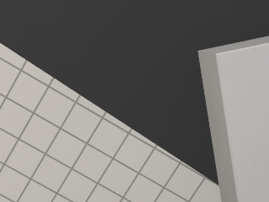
Between the spot at pixel (x=265, y=75) and the spot at pixel (x=203, y=198), the one more in the foreground is the spot at pixel (x=265, y=75).
From where the picture was taken, the spot at pixel (x=54, y=103) is about 8.5 inches away.
The estimated depth of the spot at pixel (x=178, y=24) from the camera is 8.4 inches.
A string stretched from the spot at pixel (x=203, y=198) to the spot at pixel (x=54, y=103) would measure 3.8 inches.
The vector from the spot at pixel (x=178, y=24) to the spot at pixel (x=265, y=75) has a length of 2.0 inches.
